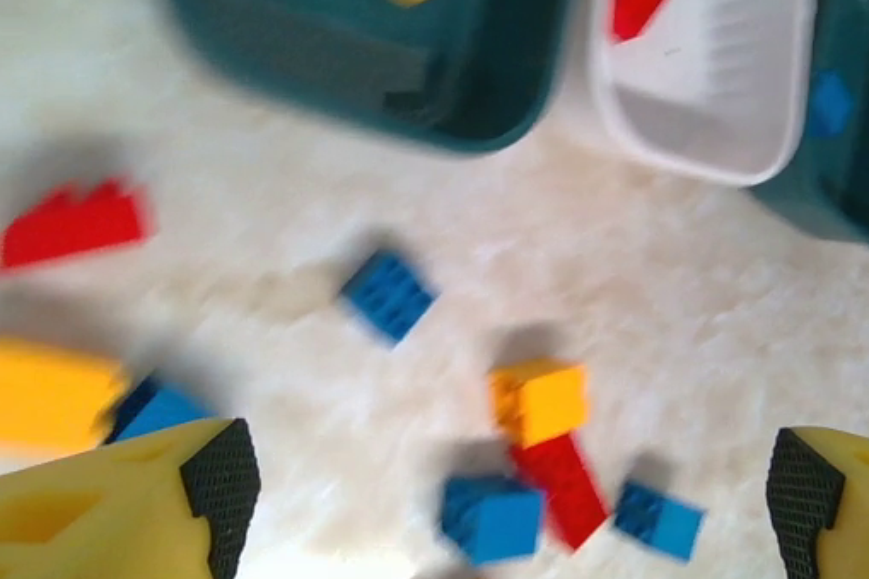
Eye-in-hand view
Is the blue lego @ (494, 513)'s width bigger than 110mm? no
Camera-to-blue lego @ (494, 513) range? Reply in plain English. About 317mm from the camera.
